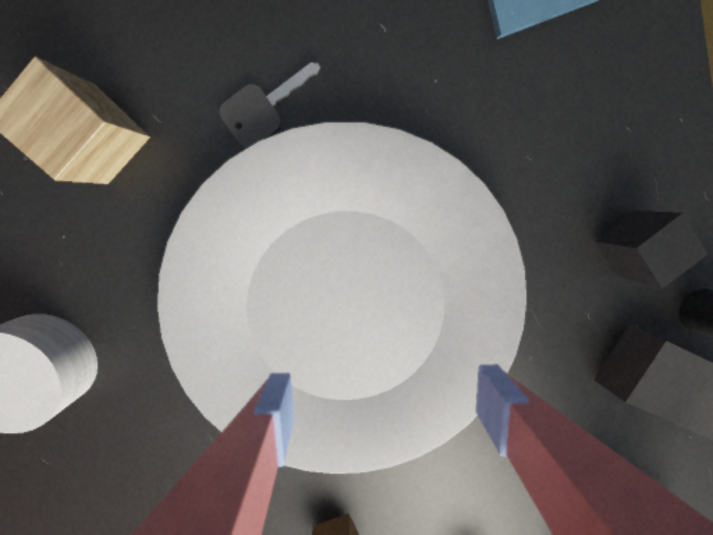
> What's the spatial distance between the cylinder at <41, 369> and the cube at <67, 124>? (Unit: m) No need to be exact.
About 0.13 m
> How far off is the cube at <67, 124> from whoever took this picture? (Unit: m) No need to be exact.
About 0.14 m
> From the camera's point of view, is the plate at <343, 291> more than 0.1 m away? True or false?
True
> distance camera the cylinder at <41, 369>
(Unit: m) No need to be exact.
About 0.17 m
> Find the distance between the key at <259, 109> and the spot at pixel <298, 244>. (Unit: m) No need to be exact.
About 0.08 m
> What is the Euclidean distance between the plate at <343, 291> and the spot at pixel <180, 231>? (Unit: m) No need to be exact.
About 0.10 m
